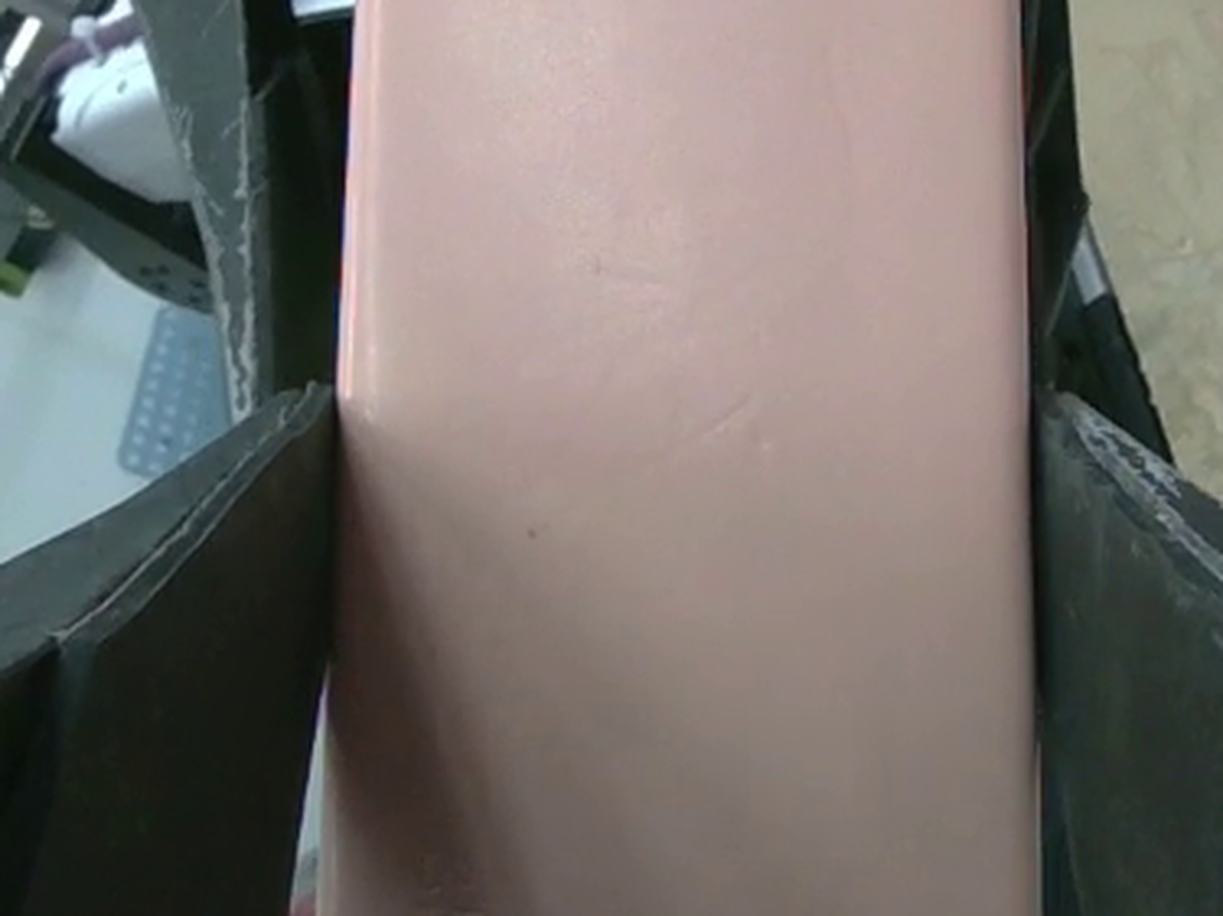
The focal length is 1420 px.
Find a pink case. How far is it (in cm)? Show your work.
Location: (686, 686)
Opposite edges: (344, 311), (1025, 311)
Apparent span = 1025 − 344 = 681 px
Physical span ≈ 6.1 cm
Distance = focal length × physical span / apparent span = 1420 × 6.1 / 681 = 12.7 cm
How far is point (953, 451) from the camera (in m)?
0.12
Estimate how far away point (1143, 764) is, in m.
0.11
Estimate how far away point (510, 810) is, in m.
0.12
